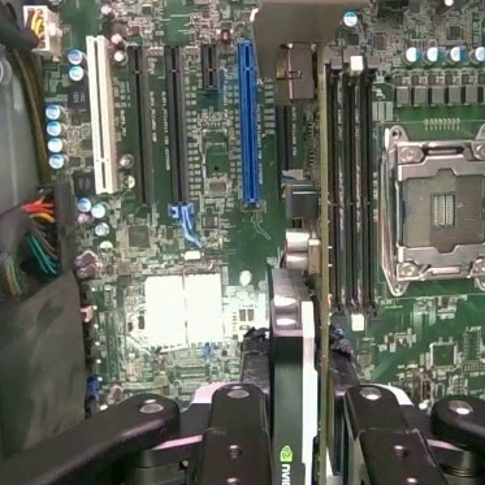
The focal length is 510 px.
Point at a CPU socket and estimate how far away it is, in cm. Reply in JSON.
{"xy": [441, 187], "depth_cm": 30.6}
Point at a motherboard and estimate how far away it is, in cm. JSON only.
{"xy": [455, 74], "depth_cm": 30.2}
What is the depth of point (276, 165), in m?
0.300
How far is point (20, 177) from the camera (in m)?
0.270
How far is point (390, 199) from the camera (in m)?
0.306
